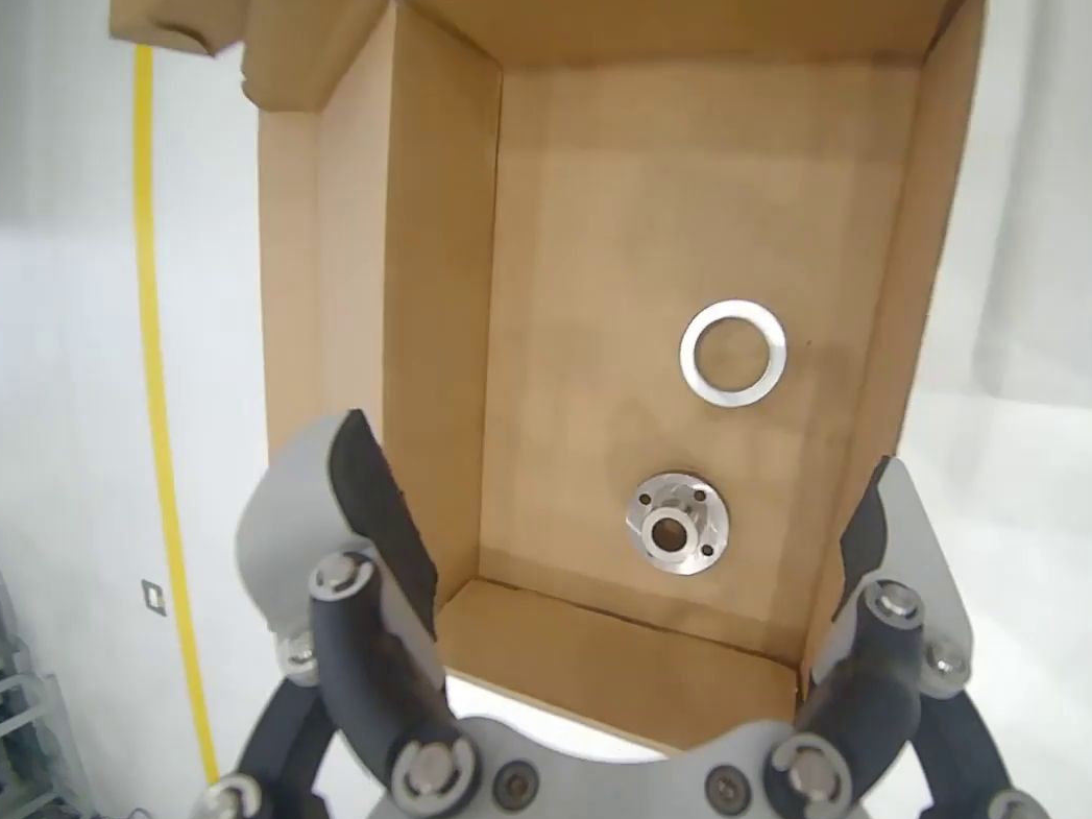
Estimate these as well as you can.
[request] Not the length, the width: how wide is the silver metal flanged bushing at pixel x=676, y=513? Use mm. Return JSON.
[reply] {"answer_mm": 56}
